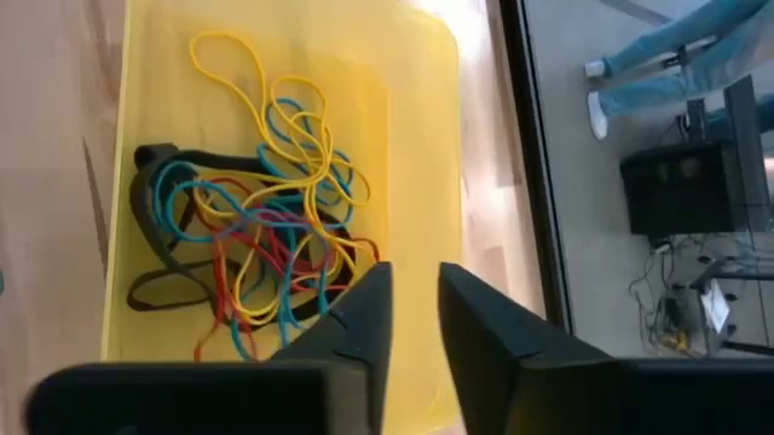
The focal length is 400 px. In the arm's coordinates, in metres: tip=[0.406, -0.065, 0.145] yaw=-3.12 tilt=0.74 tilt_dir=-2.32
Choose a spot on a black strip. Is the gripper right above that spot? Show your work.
Black strip: at (541, 186)
Spot straight below the gripper: (276, 276)
Gap right in the picture ≈ 0.274 m
Gap up in the picture ≈ 0.088 m
Picture right, in the arm's axes = (cos(yaw), sin(yaw)) = (cos(-3.12), sin(-3.12)) = (-1.000, -0.022)
Picture up, in the arm's axes = (-sin(yaw), cos(yaw)) = (0.022, -1.000)
Move = gap right × picture right + gap up × picture up = 0.274 × (-1.000, -0.022) + 0.088 × (0.022, -1.000) = (-0.272, -0.094) m
Goal = tip + move = (0.406, -0.065) + (-0.272, -0.094) = (0.134, -0.159) m
Length of the move = √((-0.272)² + (-0.094)²) = 0.288 m
Lined up (within 0.02 m)? 0.288 ≥ 0.02, so no
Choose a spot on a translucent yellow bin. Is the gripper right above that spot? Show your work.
Translucent yellow bin: at (371, 48)
Spot straight below the gripper: (276, 276)
Gap right in the picture ≈ 0.075 m
Gap up in the picture ≈ 0.172 m
Picture right, in the arm's axes = (cos(yaw), sin(yaw)) = (cos(-3.12), sin(-3.12)) = (-1.000, -0.022)
Picture up, in the arm's axes = (-sin(yaw), cos(yaw)) = (0.022, -1.000)
Move = gap right × picture right + gap up × picture up = 0.075 × (-1.000, -0.022) + 0.172 × (0.022, -1.000) = (-0.071, -0.174) m
Goal = tip + move = (0.406, -0.065) + (-0.071, -0.174) = (0.335, -0.239) m
Length of the move = √((-0.071)² + (-0.174)²) = 0.188 m
Lined up (within 0.02 m)? 0.188 ≥ 0.02, so no
